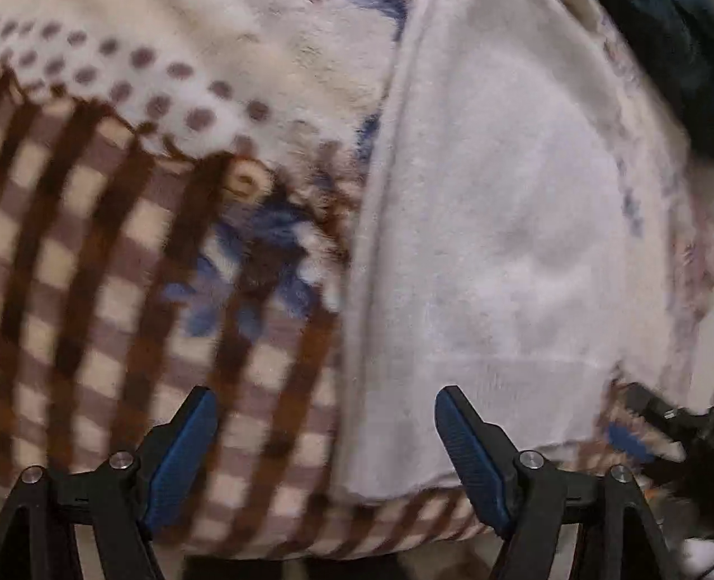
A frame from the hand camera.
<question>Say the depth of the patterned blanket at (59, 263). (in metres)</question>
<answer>It's 0.093 metres away.</answer>
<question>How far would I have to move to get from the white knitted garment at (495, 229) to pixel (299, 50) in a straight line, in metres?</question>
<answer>The distance is about 0.131 metres.</answer>
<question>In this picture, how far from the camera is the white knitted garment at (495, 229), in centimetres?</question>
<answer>Close to 16.8 centimetres.</answer>
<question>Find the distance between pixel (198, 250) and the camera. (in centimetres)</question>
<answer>The camera is 11.8 centimetres from pixel (198, 250).</answer>
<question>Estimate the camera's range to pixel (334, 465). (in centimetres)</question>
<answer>Pixel (334, 465) sits about 14.3 centimetres away.</answer>
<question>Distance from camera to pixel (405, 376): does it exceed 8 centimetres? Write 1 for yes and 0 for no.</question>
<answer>1</answer>
